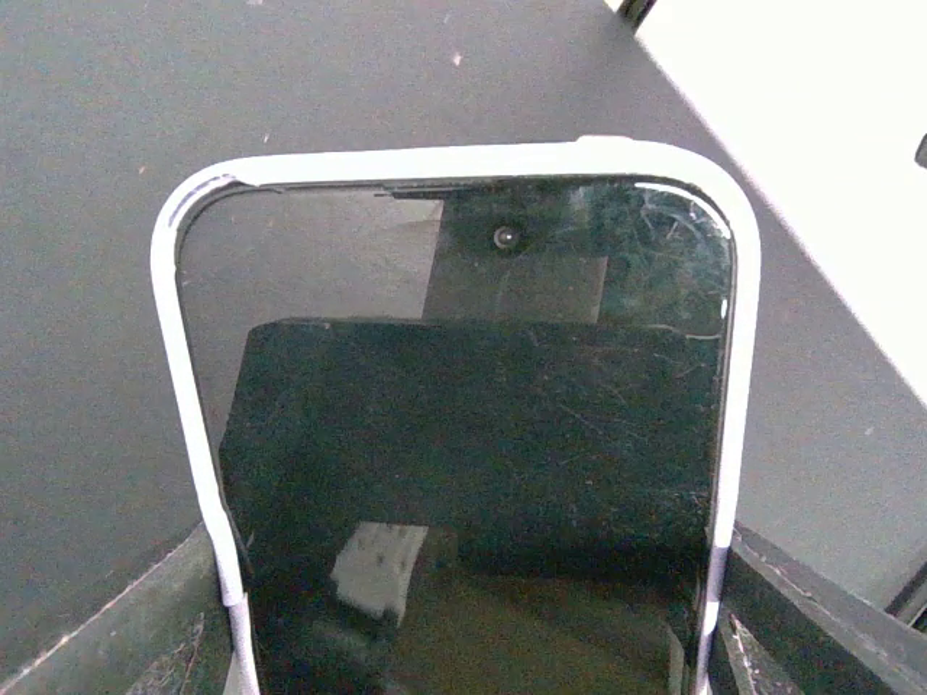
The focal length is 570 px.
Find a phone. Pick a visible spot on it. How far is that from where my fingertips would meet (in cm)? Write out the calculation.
Where the fingertips would meet: at (468, 548), depth ≈ 9.6 cm
Phone: at (461, 362), depth ≈ 8.1 cm
Forward = object depth − fingertip depth = 8.1 − 9.6 = -1.5 cm
Right of the fingertips ≈ -0.1 cm
Down from the fingertips ≈ -3.2 cm
Distance = √(forward² + right² + down²) = √((-1.5)² + (-0.1)² + (-3.2)²) = 3.5 cm
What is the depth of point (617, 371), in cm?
7.8
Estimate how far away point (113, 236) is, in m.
0.316
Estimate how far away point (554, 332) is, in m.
0.078
